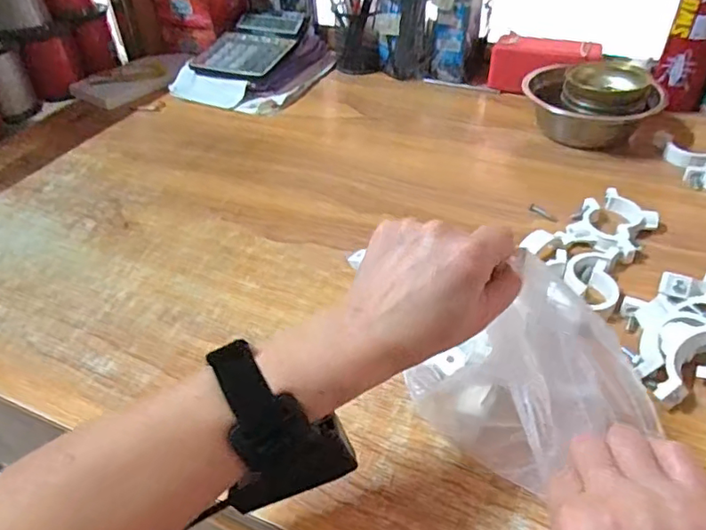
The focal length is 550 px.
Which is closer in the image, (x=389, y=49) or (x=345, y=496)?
(x=345, y=496)

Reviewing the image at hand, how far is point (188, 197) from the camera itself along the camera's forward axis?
640mm

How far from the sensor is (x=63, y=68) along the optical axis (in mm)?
869

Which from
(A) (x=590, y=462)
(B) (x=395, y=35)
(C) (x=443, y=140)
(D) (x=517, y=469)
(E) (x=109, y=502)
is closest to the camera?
(E) (x=109, y=502)

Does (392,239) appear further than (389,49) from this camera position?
No

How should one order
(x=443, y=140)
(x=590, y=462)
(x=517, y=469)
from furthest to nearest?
1. (x=443, y=140)
2. (x=517, y=469)
3. (x=590, y=462)

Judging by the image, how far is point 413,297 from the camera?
286 millimetres

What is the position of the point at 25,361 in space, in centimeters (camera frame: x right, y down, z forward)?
(-27.5, 8.1, 46.0)

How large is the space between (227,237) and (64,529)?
382 mm

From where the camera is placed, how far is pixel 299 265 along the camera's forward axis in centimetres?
54.1

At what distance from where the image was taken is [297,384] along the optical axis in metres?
0.268

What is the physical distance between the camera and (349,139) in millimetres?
731

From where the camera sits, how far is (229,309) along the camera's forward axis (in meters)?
0.498

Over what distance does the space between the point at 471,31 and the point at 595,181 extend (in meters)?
0.325

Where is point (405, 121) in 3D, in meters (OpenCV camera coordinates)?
(0.076, -0.206, 0.786)

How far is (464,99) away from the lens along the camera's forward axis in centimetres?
84.8

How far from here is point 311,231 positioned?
22.75 inches

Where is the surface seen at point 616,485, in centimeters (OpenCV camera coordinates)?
(12.0, 10.1, 25.3)

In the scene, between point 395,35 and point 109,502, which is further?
point 395,35

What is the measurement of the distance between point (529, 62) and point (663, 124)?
7.92 inches

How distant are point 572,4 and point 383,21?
0.288 meters

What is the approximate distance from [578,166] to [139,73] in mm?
707

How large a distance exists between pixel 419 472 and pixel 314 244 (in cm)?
26.3
